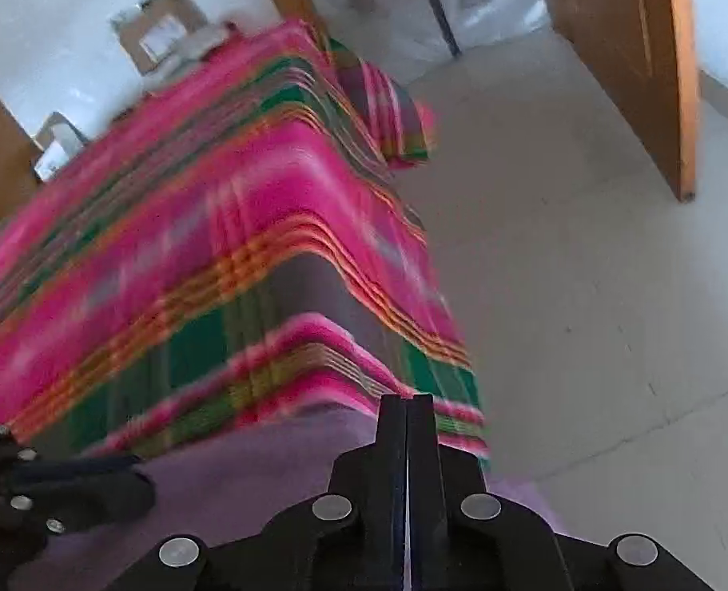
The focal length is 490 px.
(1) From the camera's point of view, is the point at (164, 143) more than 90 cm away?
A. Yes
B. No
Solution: B
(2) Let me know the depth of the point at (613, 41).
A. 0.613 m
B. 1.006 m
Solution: B
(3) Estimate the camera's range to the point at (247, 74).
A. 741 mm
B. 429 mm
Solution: B
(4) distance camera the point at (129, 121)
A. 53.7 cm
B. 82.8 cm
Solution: A
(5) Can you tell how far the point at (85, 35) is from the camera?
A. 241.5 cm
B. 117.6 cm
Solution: B
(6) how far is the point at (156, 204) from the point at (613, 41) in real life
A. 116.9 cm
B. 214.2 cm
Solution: A
